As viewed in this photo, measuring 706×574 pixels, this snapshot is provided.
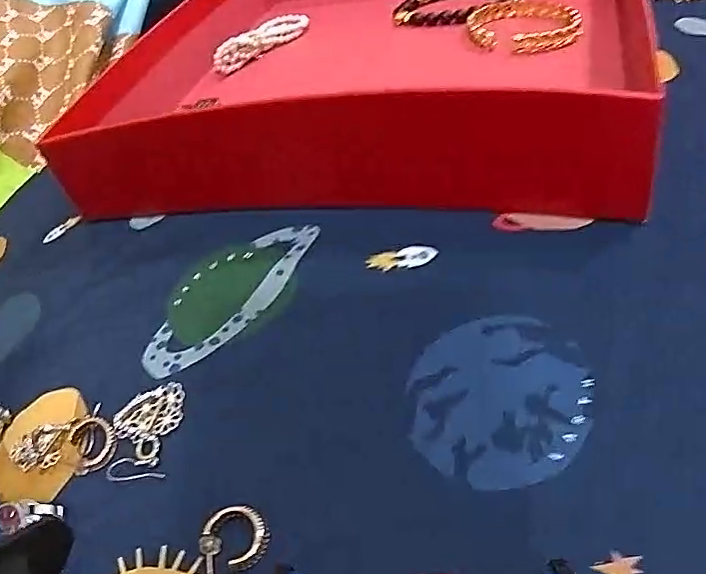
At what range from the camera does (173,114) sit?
20.9 centimetres

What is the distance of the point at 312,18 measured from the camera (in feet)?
1.22

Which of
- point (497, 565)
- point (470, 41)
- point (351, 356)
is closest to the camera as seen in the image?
point (497, 565)

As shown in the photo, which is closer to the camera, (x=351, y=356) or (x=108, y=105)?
(x=351, y=356)

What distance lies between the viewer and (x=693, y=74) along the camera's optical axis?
0.26 metres

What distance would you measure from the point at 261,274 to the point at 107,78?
0.484 feet

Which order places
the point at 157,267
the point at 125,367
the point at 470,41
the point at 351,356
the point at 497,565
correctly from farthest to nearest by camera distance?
the point at 470,41
the point at 157,267
the point at 125,367
the point at 351,356
the point at 497,565

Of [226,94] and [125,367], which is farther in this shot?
[226,94]

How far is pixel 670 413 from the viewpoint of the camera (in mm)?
144

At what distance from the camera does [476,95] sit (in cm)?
17.4

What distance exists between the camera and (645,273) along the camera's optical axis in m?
0.18

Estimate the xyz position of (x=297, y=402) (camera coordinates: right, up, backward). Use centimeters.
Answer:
(-1.6, -3.2, -17.4)

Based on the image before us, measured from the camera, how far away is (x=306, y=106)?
0.19 metres

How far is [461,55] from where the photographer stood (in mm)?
295

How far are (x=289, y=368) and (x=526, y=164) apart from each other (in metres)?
0.10

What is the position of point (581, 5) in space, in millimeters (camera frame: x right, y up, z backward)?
(125, 172, -321)

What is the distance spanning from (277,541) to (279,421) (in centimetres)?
3.6

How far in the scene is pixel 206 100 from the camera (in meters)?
0.32

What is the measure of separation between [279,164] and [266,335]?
63 mm

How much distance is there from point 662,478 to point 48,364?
20.8 cm

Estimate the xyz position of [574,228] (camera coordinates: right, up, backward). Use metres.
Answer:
(0.071, 0.021, -0.194)

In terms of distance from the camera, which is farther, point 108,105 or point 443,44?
point 443,44

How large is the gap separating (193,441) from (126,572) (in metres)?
0.04
